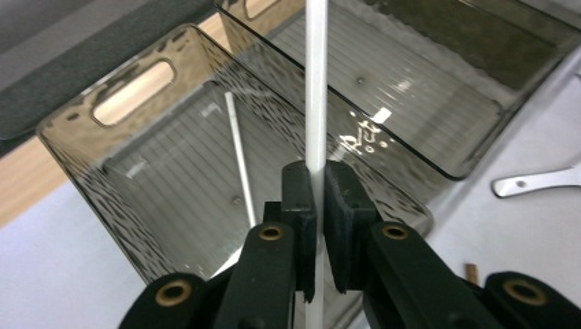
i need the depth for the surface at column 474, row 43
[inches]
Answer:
11.1 inches.
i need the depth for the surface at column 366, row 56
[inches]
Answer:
13.2 inches.
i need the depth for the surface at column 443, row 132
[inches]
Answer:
11.5 inches.
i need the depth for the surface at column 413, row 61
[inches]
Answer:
13.0 inches.
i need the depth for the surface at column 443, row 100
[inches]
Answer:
12.1 inches.
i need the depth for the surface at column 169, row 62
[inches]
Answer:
11.0 inches.
